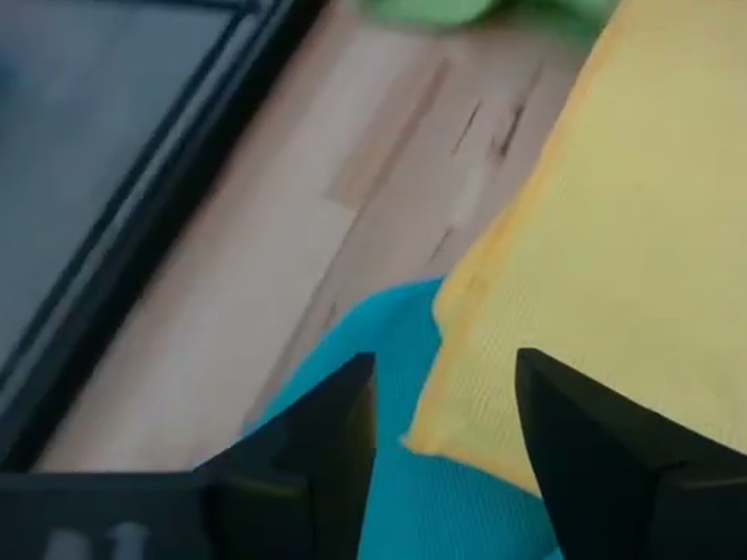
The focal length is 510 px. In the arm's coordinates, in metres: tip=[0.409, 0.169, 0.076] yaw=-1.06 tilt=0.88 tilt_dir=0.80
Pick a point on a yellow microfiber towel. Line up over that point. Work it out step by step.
Yellow microfiber towel: at (680, 259)
Going straight down, the gripper lands at: (492, 429)
Error right in the picture ≈ 0.069 m
Error up in the picture ≈ 0.056 m
Picture right, in the arm's axes = (cos(yaw), sin(yaw)) = (cos(-1.06), sin(-1.06)) = (0.489, -0.872)
Picture up, in the arm's axes = (-sin(yaw), cos(yaw)) = (0.872, 0.489)
Move = error right × picture right + error up × picture up = 0.069 × (0.489, -0.872) + 0.056 × (0.872, 0.489) = (0.083, -0.033) m
New position = tip + move = (0.409, 0.169) + (0.083, -0.033) = (0.492, 0.136) m
Length of the move = √(0.083² + (-0.033)²) = 0.089 m
Lined up already (within 0.02 m)? 0.089 ≥ 0.02, so no
